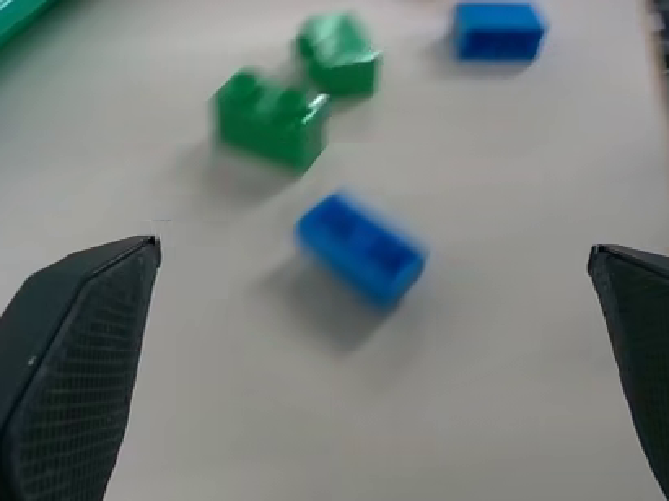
* **the blue block at (362, 248)-to-spot at pixel (308, 88) depth gap:** 2.4 inches
* **the spot at pixel (75, 366)-to-spot at pixel (399, 96) depth gap:** 6.4 inches
* **the spot at pixel (384, 391)-to-spot at pixel (314, 272) depth gap:** 1.0 inches
* **the spot at pixel (56, 387)-to-spot at pixel (422, 358) depth gap:** 3.8 inches
* **distance from the spot at pixel (75, 366) to the blue block at (362, 248):** 4.3 inches
* **direct distance the spot at pixel (422, 358)–the spot at pixel (308, 88):** 4.6 inches
